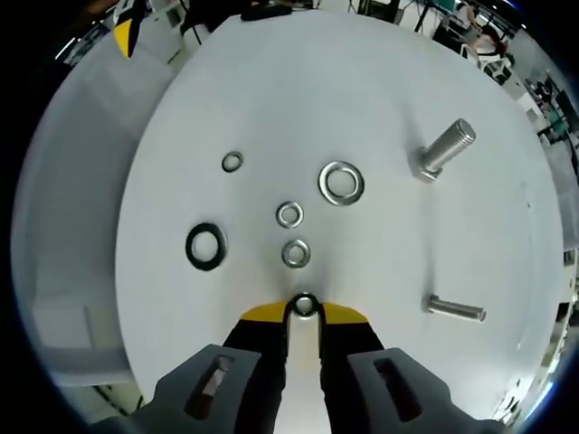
Q1. In the camera view, does sliding the large bolt at (431, 158) away from the small washer at (290, 205) mean moving it left or right?
a) right b) left
A1. a) right

Q2. Assuming the lens faces north, is the large bolt at (431, 158) west or east of the small washer at (290, 205)?
a) east b) west
A2. a) east

